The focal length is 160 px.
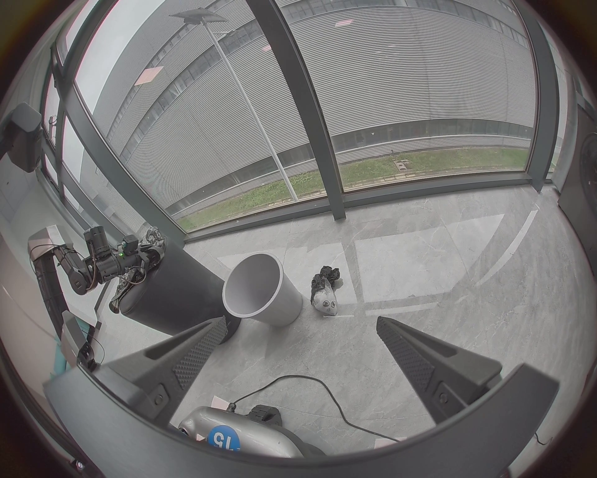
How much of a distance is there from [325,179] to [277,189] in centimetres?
33.6

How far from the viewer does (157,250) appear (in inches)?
14.92

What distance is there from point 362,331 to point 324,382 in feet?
0.711

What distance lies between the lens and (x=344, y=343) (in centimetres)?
47.6

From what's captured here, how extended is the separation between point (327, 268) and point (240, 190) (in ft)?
2.336

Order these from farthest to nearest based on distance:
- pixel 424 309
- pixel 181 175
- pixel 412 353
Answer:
pixel 181 175 → pixel 424 309 → pixel 412 353

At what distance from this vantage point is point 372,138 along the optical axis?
629 mm

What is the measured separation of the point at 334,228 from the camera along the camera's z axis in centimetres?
84.3

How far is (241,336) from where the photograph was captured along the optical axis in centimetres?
61.7

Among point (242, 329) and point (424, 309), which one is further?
point (242, 329)

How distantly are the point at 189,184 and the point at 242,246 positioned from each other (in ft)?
1.829

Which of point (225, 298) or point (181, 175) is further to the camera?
point (181, 175)

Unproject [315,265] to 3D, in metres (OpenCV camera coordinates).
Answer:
(0.081, 0.128, 0.736)

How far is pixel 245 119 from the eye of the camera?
0.602 m

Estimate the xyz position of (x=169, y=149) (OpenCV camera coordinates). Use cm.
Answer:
(-75.2, -52.0, 70.8)

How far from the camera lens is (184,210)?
3.704 feet

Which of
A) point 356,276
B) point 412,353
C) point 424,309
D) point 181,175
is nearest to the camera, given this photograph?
point 412,353

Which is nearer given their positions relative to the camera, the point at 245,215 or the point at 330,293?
the point at 330,293

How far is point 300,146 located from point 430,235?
731mm

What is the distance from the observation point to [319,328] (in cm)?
54.1

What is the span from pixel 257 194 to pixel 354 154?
602 mm

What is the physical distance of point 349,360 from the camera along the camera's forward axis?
0.430 metres

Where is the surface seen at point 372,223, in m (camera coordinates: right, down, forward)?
(0.381, -0.073, 0.767)
